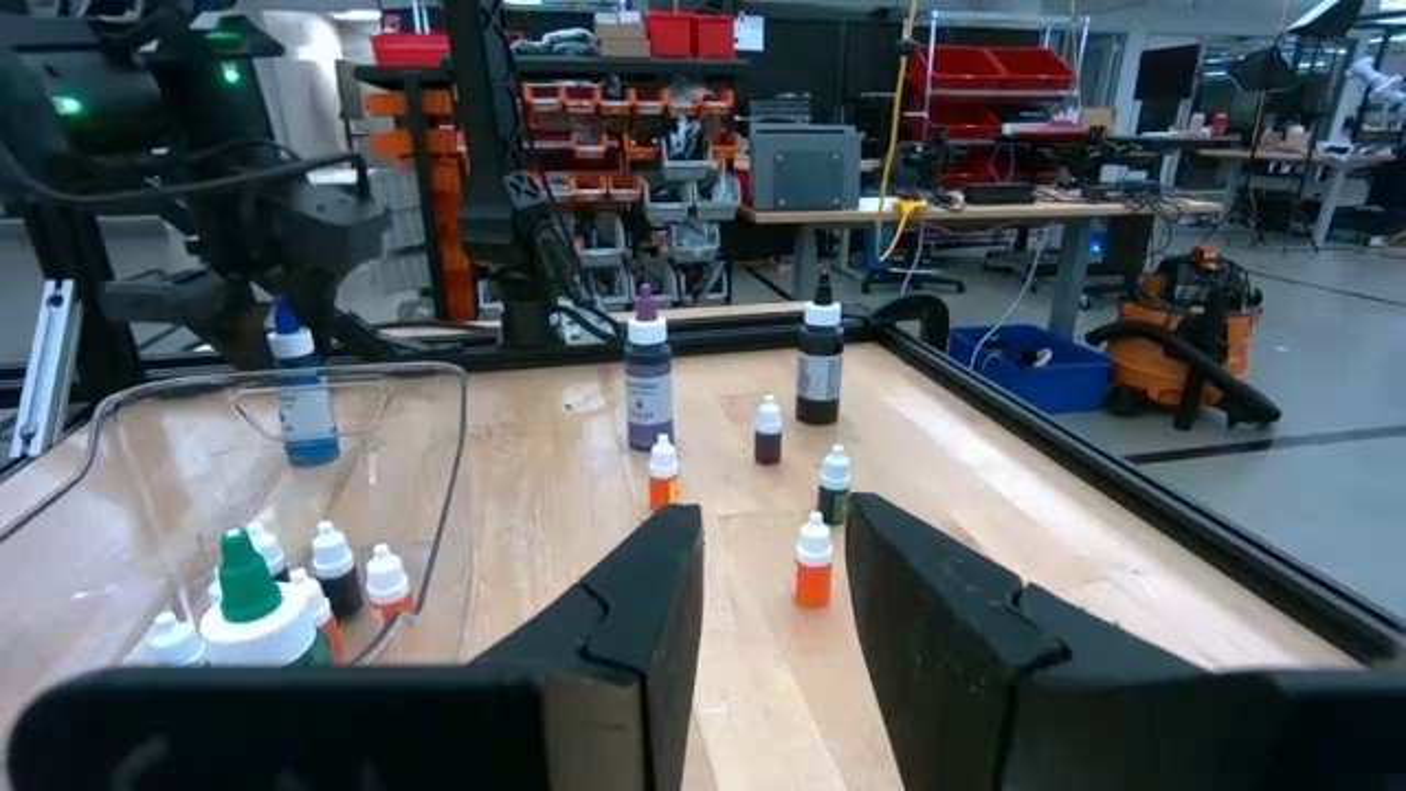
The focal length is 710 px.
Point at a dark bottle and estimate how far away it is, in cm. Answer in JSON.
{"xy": [822, 337], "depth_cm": 55.0}
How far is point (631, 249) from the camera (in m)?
2.19
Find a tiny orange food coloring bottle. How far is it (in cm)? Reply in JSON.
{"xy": [813, 548], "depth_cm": 35.2}
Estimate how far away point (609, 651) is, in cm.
6.0
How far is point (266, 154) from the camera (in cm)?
40.7
